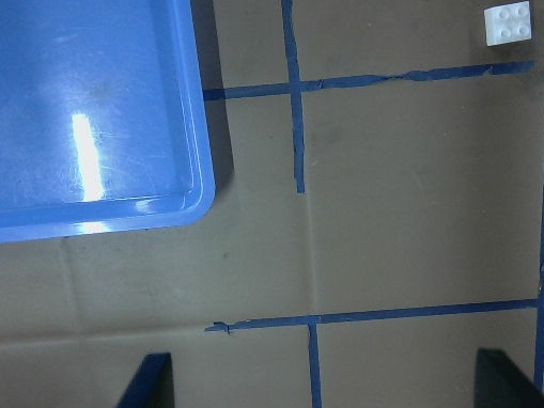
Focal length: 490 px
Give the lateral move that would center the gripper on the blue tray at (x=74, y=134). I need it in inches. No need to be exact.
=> 8 in to the left, roughly.
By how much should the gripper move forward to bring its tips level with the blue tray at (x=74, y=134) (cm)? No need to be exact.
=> Around 32 cm forward.
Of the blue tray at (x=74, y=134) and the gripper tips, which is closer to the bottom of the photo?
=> The gripper tips are nearer the bottom of the photo than the blue tray at (x=74, y=134).
